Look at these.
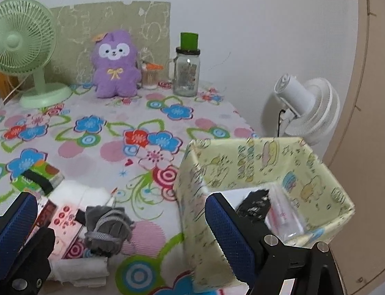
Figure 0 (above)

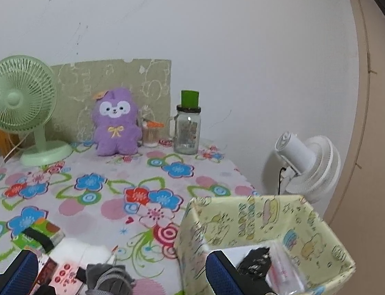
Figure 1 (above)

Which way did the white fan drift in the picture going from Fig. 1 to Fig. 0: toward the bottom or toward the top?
toward the top
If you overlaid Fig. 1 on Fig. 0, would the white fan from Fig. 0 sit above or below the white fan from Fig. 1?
above
